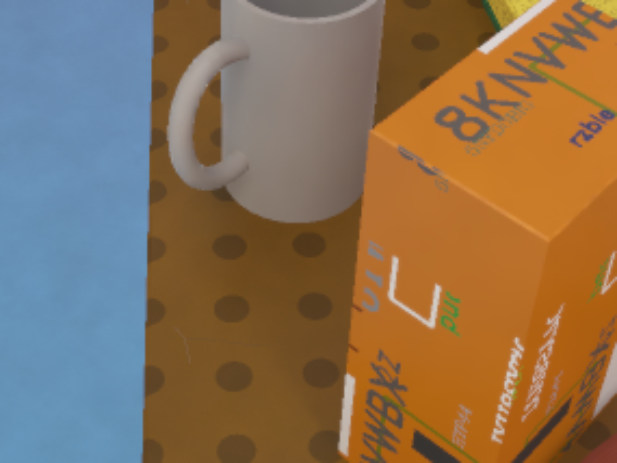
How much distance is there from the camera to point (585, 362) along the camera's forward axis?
1.521 ft

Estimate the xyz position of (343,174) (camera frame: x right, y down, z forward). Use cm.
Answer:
(1.5, -2.4, 57.6)

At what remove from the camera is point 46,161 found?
1884mm

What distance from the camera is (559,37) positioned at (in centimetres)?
42.0

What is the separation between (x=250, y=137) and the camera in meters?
0.560

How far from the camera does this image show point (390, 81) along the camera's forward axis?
0.655 meters

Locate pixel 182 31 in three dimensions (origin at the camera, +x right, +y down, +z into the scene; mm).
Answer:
(-63, -100, 675)

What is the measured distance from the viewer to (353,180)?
586 mm

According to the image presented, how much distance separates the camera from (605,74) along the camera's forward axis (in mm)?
409

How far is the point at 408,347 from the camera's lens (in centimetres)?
43.7

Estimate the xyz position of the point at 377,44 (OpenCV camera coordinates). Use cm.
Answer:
(2.8, -7.6, 54.2)

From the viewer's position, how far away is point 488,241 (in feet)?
1.243
